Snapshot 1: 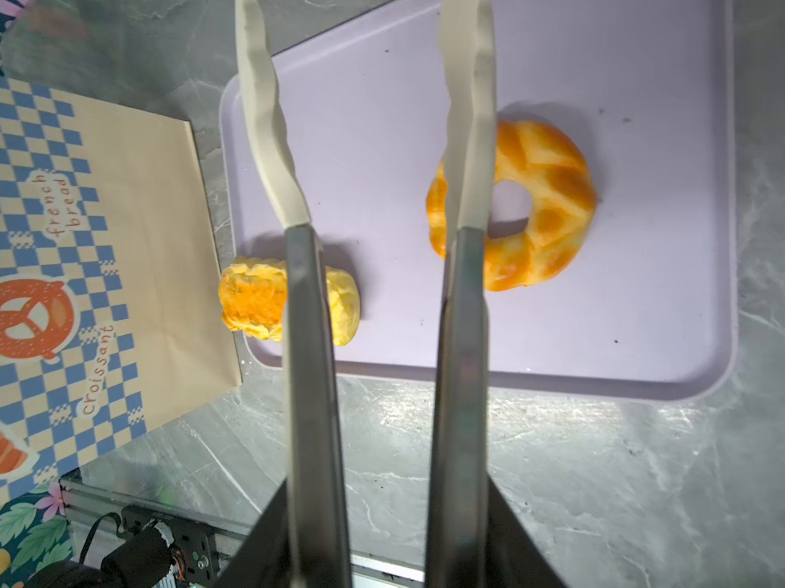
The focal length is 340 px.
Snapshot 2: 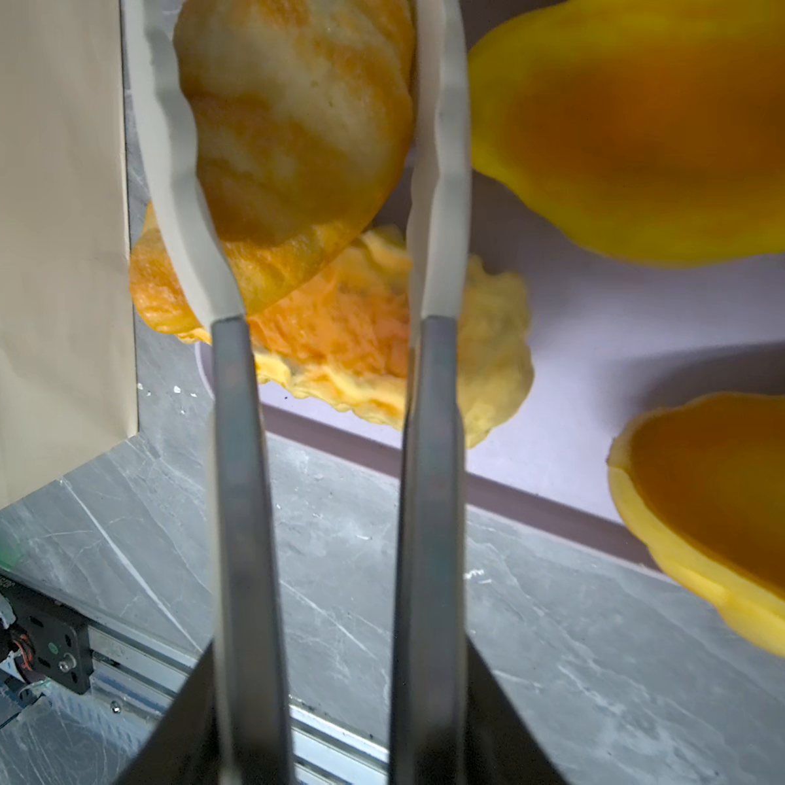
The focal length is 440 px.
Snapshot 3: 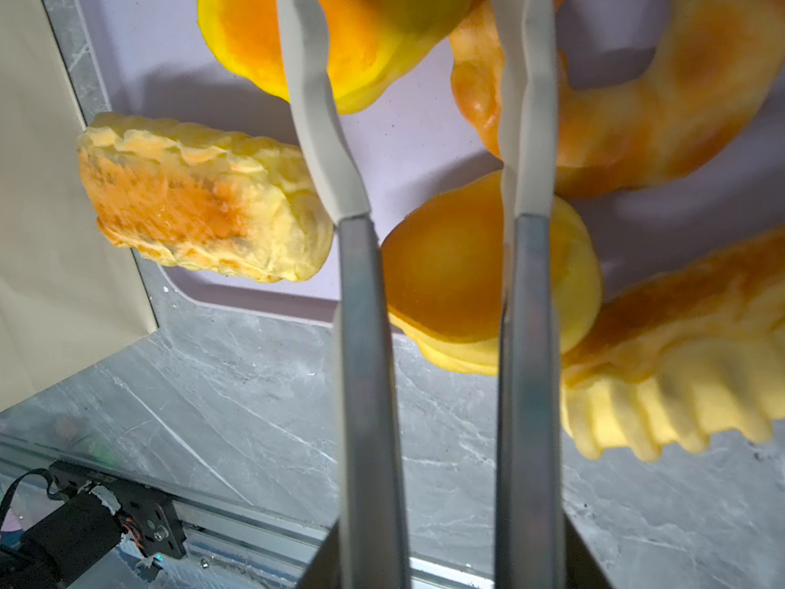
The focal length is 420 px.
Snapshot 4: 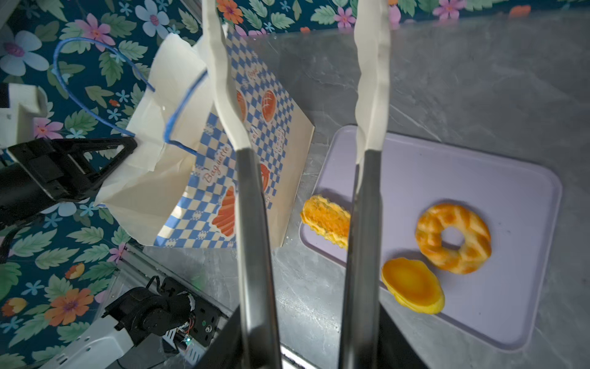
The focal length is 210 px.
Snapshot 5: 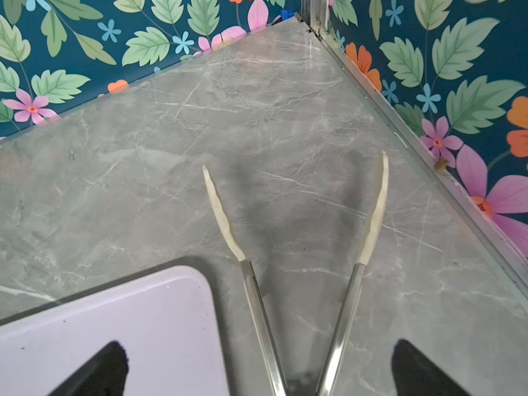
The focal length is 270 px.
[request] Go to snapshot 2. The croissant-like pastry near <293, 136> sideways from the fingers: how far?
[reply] left by 0.3 in
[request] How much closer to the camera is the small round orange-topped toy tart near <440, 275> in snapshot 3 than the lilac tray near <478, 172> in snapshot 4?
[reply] 8.7 in
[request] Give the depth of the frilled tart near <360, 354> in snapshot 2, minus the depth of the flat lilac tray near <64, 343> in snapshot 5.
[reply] -4.3 in
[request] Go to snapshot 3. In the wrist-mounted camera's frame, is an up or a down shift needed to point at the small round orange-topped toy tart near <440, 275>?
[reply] up
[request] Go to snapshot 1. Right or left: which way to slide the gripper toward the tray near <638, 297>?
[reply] right
